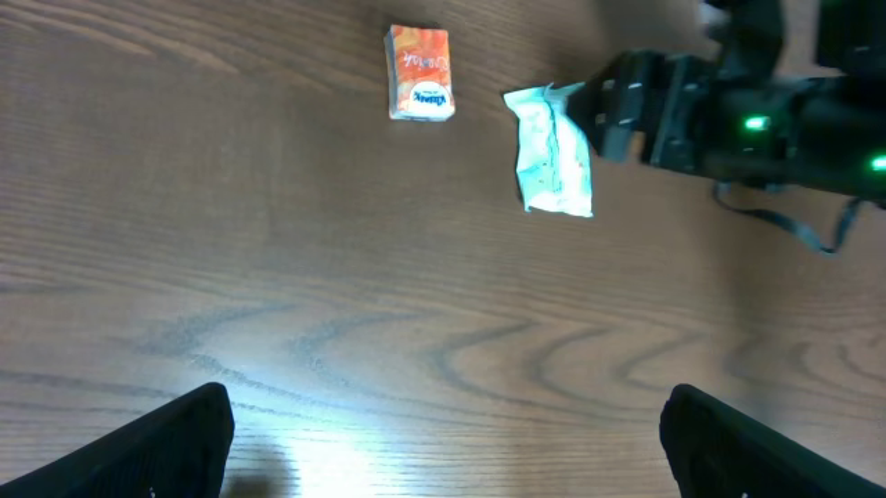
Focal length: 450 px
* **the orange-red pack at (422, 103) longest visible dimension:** 8 cm
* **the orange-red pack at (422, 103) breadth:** 5 cm
